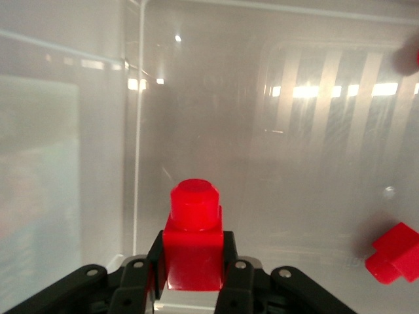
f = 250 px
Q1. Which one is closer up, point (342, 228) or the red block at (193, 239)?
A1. red block at (193, 239)

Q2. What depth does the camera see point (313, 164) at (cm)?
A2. 24.2

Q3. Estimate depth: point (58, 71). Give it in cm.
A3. 22.4

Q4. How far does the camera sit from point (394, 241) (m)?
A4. 0.246

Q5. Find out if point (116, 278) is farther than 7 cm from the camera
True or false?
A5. True

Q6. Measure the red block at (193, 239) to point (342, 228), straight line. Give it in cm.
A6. 19.1

